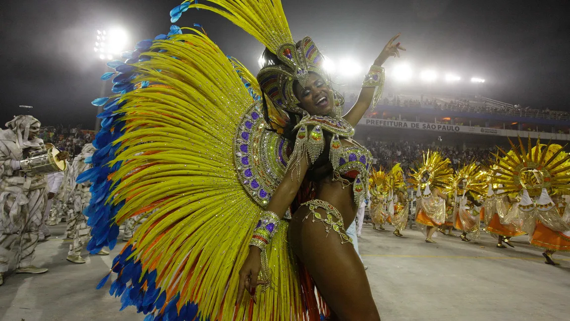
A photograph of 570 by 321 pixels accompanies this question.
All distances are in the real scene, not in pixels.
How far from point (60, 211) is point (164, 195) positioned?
10.3 m

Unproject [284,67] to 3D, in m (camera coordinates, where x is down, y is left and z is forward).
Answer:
(-0.55, 0.00, 1.73)

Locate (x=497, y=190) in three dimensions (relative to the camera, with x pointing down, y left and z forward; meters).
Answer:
(0.83, -5.92, 8.11)

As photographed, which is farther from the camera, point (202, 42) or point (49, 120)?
point (49, 120)

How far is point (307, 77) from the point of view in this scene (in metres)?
1.68

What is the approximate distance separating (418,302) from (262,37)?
3307 millimetres

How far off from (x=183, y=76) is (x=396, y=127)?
24907 millimetres

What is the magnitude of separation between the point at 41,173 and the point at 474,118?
32237 mm

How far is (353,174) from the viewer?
1553 millimetres

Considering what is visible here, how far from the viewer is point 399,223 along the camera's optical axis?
9.78 metres

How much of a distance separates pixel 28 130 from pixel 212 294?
4.06 m

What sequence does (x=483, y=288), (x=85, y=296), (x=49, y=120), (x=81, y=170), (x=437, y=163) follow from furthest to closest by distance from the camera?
(x=49, y=120) > (x=437, y=163) > (x=81, y=170) > (x=483, y=288) > (x=85, y=296)

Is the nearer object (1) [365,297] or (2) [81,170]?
(1) [365,297]

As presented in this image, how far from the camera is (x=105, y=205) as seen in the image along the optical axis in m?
1.56

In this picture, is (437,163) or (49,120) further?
(49,120)

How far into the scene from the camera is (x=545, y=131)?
29.5m

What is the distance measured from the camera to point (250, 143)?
69.4 inches

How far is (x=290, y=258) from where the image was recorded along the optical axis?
1.68 metres

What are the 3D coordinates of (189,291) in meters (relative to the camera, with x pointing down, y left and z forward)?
(0.67, 0.49, 1.49)

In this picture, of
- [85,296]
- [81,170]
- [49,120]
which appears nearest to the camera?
[85,296]

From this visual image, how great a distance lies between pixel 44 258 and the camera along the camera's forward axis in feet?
15.1

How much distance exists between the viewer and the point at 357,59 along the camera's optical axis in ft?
75.3

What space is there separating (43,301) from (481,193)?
10568 mm
